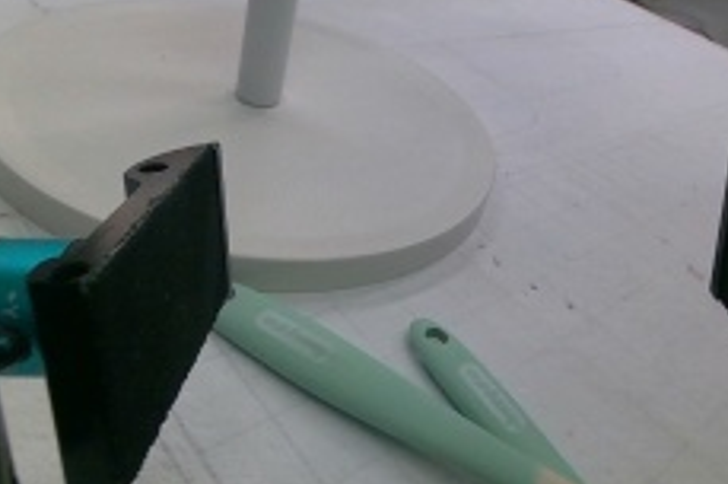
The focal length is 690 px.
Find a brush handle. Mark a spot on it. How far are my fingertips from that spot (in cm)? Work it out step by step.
Where the fingertips would meet: at (466, 200), depth ≈ 11.4 cm
Brush handle: at (268, 329), depth ≈ 18.8 cm
Forward = object depth − fingertip depth = 18.8 − 11.4 = 7.4 cm
Right of the fingertips ≈ -4.7 cm
Down from the fingertips ≈ 4.0 cm
Straight-line distance = √(forward² + right² + down²) = √(7.4² + (-4.7)² + 4.0²) = 9.6 cm
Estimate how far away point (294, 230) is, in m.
0.22
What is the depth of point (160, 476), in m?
0.15
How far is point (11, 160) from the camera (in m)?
0.21
